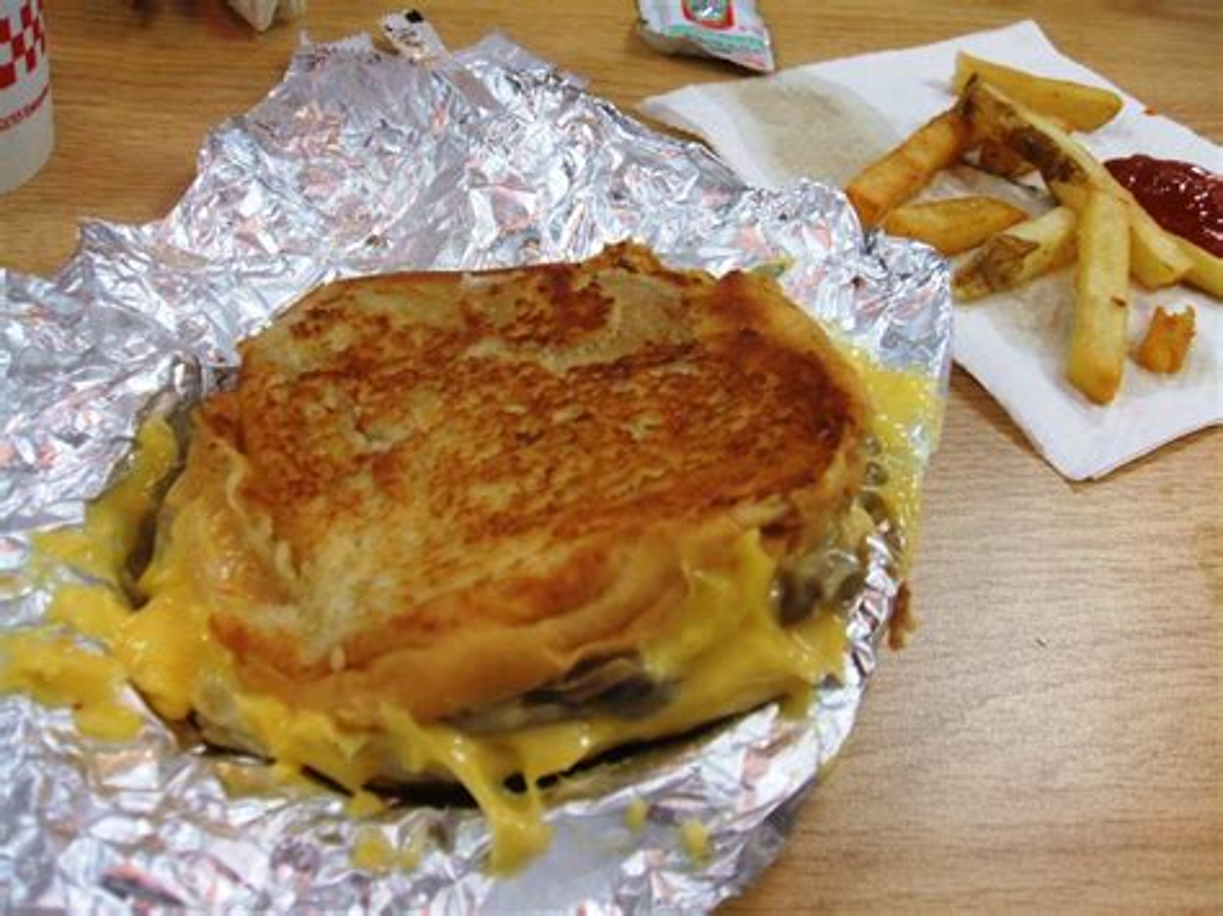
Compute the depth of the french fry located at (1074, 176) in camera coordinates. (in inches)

Around 21.4 inches

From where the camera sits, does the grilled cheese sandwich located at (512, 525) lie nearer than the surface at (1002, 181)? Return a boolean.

True

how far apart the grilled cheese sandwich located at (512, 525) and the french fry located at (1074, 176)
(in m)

Around 0.208 meters

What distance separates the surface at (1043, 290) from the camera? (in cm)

Around 53.7 centimeters

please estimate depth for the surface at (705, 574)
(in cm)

Around 38.0 centimeters

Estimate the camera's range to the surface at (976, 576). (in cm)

Around 46.5 centimeters

